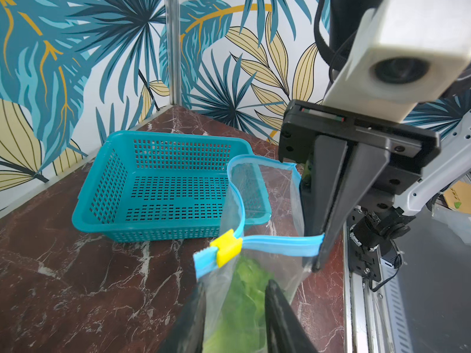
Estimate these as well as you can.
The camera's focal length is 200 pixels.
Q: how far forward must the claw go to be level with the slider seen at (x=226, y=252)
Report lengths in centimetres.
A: 0.9 centimetres.
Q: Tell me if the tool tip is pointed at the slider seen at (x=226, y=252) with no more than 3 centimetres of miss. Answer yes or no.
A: Yes.
